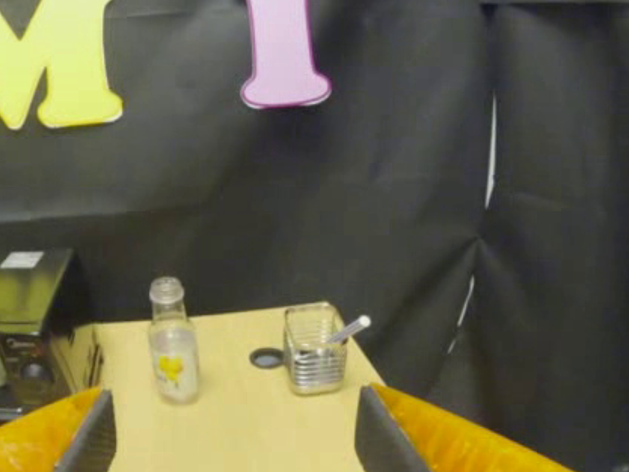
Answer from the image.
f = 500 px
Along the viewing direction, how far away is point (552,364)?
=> roughly 32.2 inches
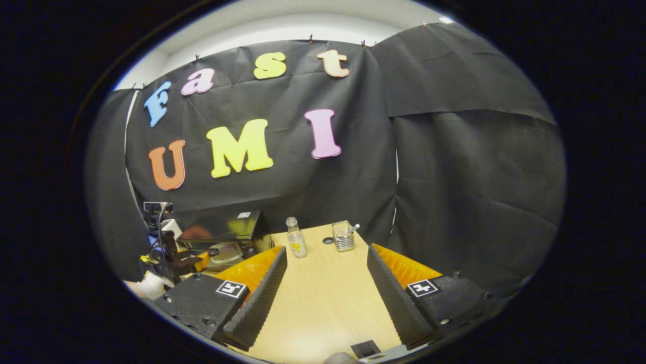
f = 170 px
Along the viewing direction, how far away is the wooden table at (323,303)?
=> roughly 13.3 inches
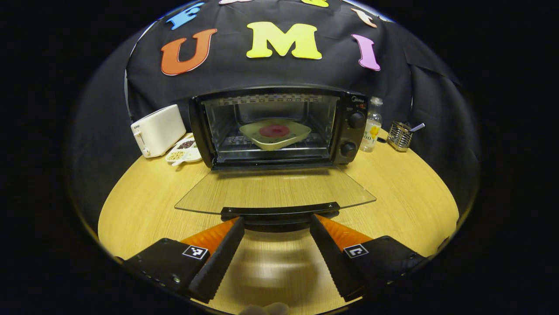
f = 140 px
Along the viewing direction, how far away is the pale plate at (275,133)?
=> roughly 12.1 inches
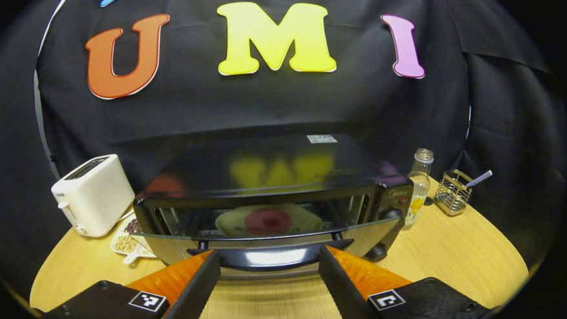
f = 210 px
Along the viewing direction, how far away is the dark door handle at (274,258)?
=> roughly 5.4 inches
